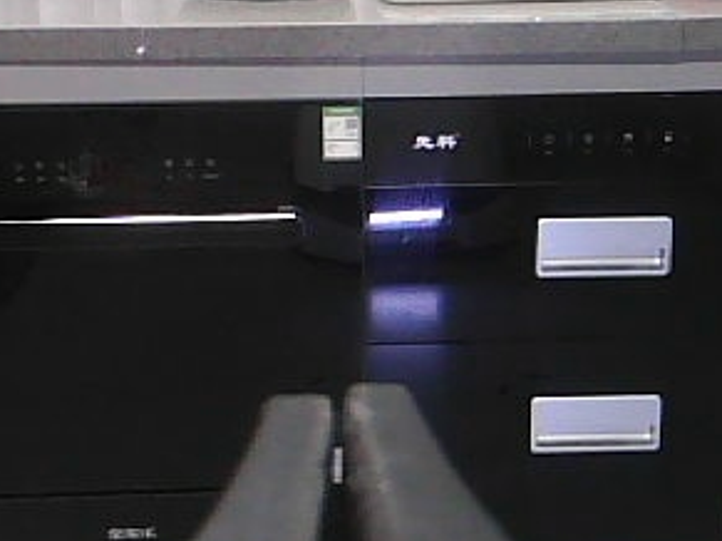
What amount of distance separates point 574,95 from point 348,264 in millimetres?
339

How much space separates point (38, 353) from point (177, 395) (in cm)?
17.8

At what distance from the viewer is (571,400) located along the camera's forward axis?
1.59 m

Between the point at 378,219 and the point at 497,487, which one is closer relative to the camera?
the point at 378,219

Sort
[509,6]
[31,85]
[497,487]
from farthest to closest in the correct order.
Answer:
[497,487], [509,6], [31,85]

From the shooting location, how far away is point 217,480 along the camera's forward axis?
62.90 inches

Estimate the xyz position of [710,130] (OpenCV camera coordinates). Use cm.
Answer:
(41.7, -16.8, 147.6)

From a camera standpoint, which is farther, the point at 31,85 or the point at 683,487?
the point at 683,487

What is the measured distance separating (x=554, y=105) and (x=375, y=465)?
4.547 ft

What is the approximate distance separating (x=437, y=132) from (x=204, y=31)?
0.30 meters

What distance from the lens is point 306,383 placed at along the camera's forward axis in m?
1.56

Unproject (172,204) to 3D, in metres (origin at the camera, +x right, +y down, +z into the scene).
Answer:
(-0.226, -0.078, 1.469)

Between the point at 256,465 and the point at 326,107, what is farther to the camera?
the point at 326,107

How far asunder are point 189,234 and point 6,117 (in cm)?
25.3

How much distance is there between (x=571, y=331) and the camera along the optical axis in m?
1.56

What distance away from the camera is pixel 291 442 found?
10.5cm

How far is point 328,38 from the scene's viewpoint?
1.40m

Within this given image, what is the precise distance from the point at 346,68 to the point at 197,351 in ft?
1.31

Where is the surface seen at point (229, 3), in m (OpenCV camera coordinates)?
(-0.167, -0.339, 1.538)

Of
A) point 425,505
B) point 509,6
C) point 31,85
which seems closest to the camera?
point 425,505

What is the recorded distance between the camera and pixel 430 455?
0.10 meters

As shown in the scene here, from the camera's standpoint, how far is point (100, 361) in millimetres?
1525

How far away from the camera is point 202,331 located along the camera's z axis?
152.2 centimetres
